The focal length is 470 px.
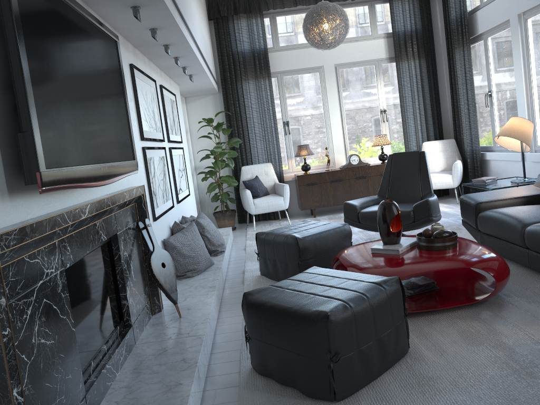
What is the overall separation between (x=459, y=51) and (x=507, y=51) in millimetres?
826

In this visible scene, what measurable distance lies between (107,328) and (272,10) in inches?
217

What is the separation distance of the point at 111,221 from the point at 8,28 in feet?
3.57

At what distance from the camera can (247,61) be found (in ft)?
21.3

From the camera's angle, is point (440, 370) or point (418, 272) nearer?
point (440, 370)

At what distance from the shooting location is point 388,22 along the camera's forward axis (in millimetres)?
6697

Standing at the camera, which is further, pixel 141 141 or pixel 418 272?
pixel 141 141

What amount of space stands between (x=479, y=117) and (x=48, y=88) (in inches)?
230

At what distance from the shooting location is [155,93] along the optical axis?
386cm

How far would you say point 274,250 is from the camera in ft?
11.8

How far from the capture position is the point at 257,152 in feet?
21.7

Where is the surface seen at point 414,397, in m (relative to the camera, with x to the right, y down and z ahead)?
(0.57, 0.84, 1.83)

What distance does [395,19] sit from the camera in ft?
21.5

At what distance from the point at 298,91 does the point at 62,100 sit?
5332mm

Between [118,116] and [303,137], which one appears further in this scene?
[303,137]

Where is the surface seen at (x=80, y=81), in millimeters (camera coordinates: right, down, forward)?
(-735, -397, 1813)

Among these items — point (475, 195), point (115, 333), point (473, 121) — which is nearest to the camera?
point (115, 333)

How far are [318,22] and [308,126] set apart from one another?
6.58ft

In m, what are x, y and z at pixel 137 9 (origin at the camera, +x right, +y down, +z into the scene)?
(-0.71, -0.94, 2.52)

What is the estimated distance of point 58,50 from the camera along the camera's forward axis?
1633mm

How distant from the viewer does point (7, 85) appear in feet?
4.86

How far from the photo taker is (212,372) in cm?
227

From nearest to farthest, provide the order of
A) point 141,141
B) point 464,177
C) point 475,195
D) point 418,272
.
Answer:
point 418,272
point 141,141
point 475,195
point 464,177
